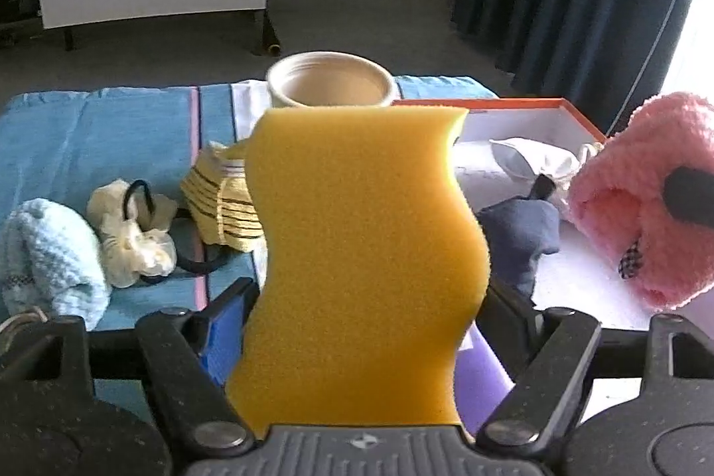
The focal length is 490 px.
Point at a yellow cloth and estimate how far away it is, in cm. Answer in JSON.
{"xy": [216, 189], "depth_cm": 30.2}
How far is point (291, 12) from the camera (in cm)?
152.8
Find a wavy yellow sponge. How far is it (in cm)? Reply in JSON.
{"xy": [375, 285], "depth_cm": 12.4}
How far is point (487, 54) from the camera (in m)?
1.503
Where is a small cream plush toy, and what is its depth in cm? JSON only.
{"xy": [135, 246], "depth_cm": 26.2}
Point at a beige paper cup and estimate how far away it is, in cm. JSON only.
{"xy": [323, 78], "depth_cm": 35.3}
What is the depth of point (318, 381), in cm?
11.7
